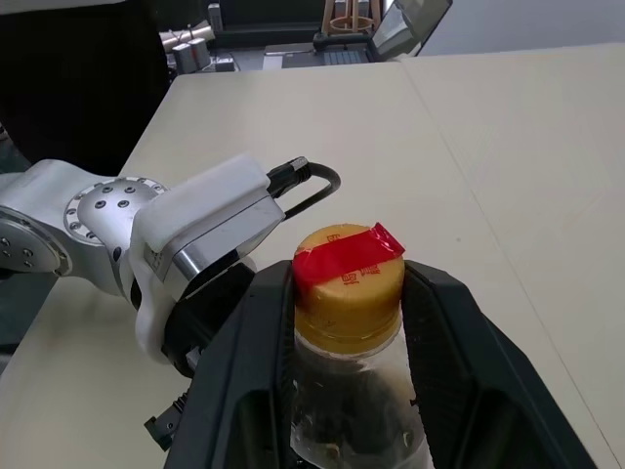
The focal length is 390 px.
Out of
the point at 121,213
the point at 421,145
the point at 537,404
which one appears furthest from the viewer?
the point at 421,145

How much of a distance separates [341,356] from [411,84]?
606 millimetres

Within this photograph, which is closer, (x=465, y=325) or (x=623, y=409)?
(x=465, y=325)

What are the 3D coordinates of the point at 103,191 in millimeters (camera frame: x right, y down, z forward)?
(-115, -23, 218)

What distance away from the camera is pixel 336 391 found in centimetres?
10.4

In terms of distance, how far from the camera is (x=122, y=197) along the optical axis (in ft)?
0.700

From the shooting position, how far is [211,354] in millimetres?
66

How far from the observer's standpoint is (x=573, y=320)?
0.935ft

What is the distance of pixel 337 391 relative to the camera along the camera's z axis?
0.104 m

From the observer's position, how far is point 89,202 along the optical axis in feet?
0.693

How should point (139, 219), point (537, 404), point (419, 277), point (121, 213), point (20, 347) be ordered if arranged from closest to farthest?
point (537, 404) → point (419, 277) → point (139, 219) → point (121, 213) → point (20, 347)

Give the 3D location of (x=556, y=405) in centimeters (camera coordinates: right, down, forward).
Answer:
(4.0, 2.8, 6.1)

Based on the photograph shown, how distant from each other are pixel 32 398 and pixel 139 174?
0.279 meters

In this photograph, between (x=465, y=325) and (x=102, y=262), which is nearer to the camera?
(x=465, y=325)

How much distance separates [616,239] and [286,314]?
0.387 m

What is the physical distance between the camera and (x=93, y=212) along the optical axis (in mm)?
207

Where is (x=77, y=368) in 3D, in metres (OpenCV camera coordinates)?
(-0.169, 0.101, 0.283)

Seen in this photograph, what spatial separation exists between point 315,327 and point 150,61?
2.717ft

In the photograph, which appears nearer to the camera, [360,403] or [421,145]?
[360,403]

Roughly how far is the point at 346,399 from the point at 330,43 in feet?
3.672

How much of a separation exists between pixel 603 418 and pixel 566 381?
2.6 centimetres

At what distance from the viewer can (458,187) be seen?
41.1cm

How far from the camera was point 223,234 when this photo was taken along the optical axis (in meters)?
0.128
